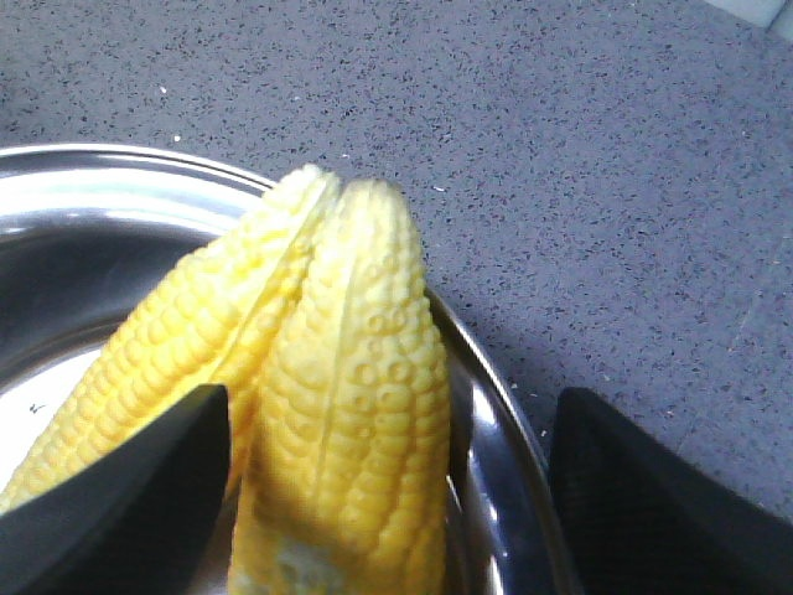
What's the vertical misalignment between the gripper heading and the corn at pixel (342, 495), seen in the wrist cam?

9 mm down

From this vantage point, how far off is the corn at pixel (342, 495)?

117 mm

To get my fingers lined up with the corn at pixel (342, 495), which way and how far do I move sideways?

10 mm left

